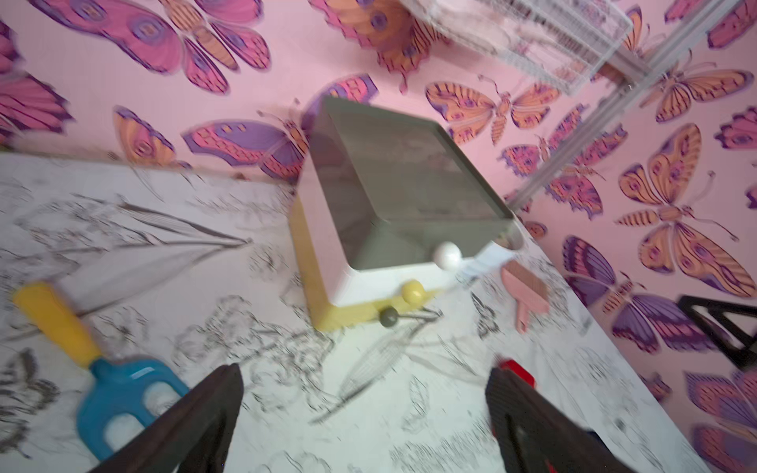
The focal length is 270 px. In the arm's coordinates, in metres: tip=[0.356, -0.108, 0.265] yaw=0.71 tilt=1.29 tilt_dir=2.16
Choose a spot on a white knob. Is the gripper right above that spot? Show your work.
White knob: pixel (448, 255)
Spot straight below the gripper: (269, 470)
Error right in the image ≈ 0.120 m
Error up in the image ≈ 0.149 m
Image right, in the arm's axes = (cos(yaw), sin(yaw)) = (cos(0.71), sin(0.71)) = (0.758, 0.652)
Image up, in the arm's axes = (-sin(yaw), cos(yaw)) = (-0.652, 0.758)
Move = error right × image right + error up × image up = 0.120 × (0.758, 0.652) + 0.149 × (-0.652, 0.758) = (-0.006, 0.191) m
Target = tip + move = (0.356, -0.108) + (-0.006, 0.191) = (0.350, 0.083) m
Distance to move = √((-0.006)² + 0.191²) = 0.191 m
Lined up (within 0.02 m)? 0.191 ≥ 0.02, so no
